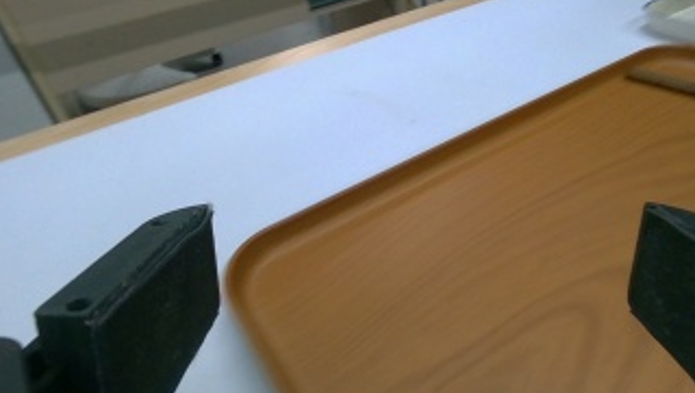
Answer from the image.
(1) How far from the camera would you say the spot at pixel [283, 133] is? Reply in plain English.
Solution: The estimated depth of the spot at pixel [283, 133] from the camera is 345 mm.
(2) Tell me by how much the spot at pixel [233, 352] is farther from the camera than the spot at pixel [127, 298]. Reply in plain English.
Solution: The front-to-back separation from the spot at pixel [127, 298] back to the spot at pixel [233, 352] is 135 mm.
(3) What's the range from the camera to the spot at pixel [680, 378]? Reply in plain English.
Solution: The spot at pixel [680, 378] is at a depth of 159 mm.
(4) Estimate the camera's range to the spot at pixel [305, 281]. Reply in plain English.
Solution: The estimated depth of the spot at pixel [305, 281] from the camera is 225 mm.
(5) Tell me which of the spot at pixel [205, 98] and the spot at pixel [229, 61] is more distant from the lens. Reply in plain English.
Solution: From the camera's viewpoint, the farther of the spot at pixel [205, 98] and the spot at pixel [229, 61] is the spot at pixel [229, 61].
